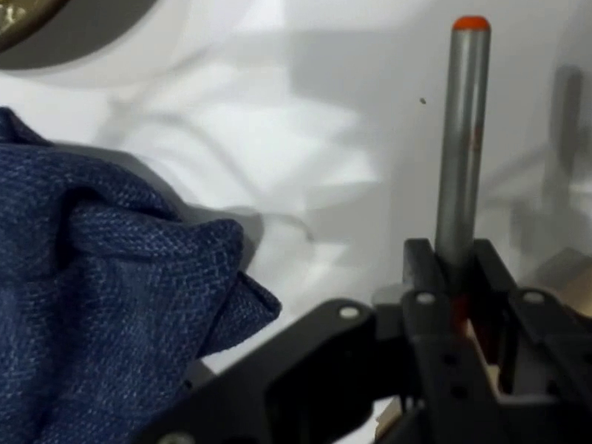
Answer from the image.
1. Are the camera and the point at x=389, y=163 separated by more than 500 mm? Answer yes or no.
No.
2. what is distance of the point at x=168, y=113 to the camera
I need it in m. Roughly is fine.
0.26 m, roughly.
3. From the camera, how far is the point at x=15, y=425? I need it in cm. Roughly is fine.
Its depth is about 28 cm.
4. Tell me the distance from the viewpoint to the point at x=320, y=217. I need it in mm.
Roughly 280 mm from the viewpoint.
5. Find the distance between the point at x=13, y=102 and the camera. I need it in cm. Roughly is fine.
27 cm or so.
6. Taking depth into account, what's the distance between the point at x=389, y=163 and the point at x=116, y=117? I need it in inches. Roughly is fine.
I'd say 5 in.
